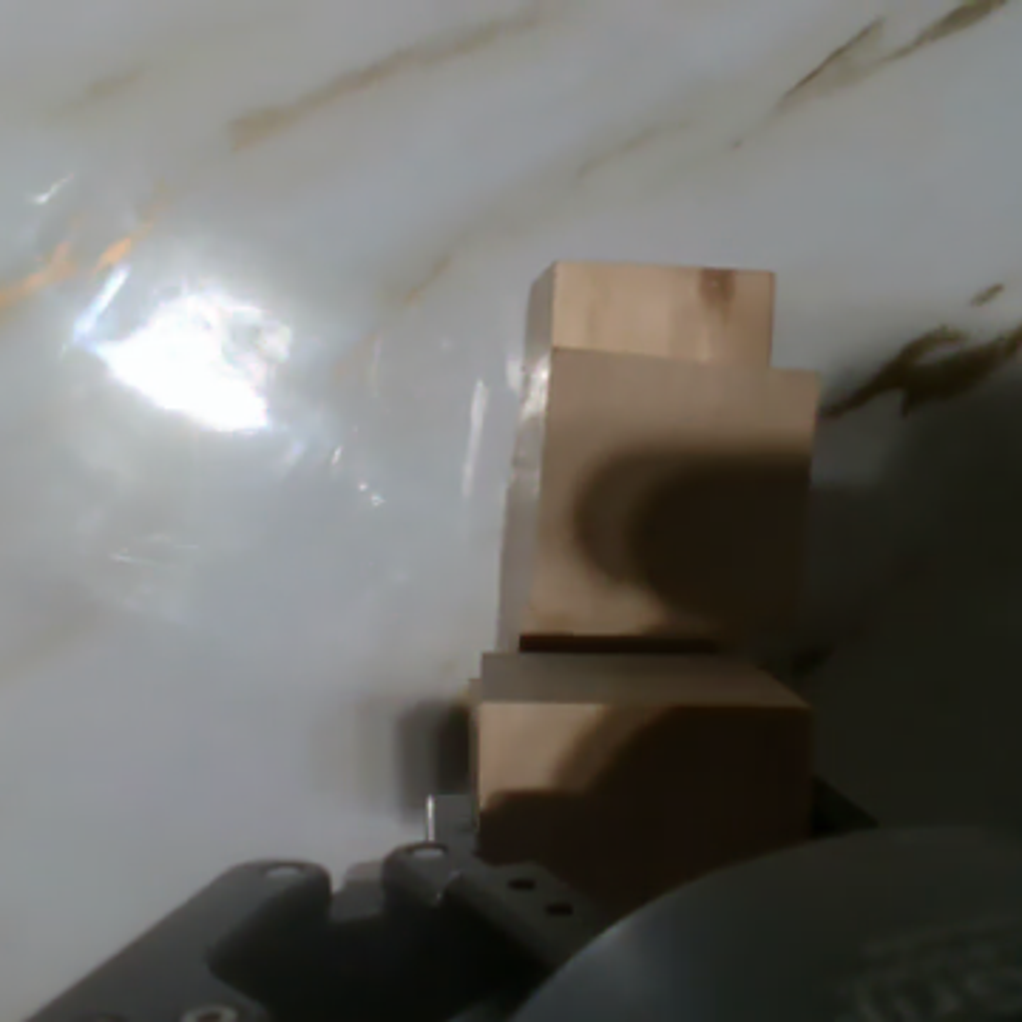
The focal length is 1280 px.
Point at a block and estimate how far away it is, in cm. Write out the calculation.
Location: (640, 750)
Opposite edges: (475, 782), (810, 782)
Size in the image = 810 - 475 = 335 px
Actual size ~ 4.5 cm
Depth = focal length * actual size / size in the image = 1280 * 4.5 / 335 = 17.2 cm
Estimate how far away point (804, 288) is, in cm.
32.9
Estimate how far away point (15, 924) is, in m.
0.334
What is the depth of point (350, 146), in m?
0.323
